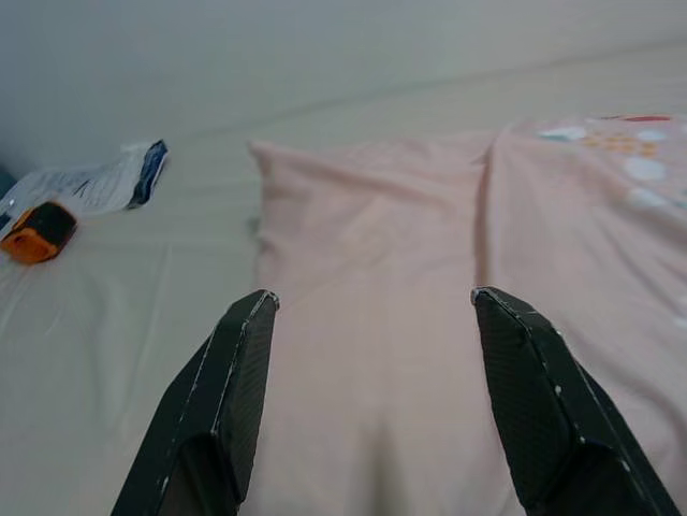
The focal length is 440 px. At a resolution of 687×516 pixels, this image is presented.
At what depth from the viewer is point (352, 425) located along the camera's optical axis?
0.211 metres

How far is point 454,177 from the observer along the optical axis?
307 mm

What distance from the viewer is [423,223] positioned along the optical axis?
28.7 cm

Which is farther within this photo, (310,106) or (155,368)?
(310,106)

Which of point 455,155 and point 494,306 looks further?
point 455,155

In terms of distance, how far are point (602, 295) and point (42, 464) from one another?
46.7 cm

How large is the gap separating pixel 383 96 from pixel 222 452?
0.855 metres

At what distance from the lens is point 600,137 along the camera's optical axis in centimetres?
33.1

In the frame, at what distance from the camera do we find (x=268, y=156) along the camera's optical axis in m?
0.404

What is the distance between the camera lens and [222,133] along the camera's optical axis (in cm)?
84.0

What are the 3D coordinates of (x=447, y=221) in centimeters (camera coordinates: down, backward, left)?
(-2.2, -28.2, -6.4)

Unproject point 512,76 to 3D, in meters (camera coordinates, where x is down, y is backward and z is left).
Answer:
(-0.349, -0.851, -0.323)

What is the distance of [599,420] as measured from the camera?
0.068 metres

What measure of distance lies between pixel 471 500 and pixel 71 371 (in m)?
0.451

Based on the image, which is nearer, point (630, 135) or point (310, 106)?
point (630, 135)

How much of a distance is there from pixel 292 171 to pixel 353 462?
241mm

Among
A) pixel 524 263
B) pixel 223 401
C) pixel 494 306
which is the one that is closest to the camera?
pixel 223 401

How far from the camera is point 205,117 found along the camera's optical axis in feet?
2.751

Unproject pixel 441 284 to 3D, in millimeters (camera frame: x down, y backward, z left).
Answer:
(16, -252, -54)

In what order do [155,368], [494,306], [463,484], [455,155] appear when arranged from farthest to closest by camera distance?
[155,368] > [455,155] > [463,484] > [494,306]

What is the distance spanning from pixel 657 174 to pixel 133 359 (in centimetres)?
49.0

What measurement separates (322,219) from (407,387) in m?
0.141

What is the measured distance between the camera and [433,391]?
0.215 m
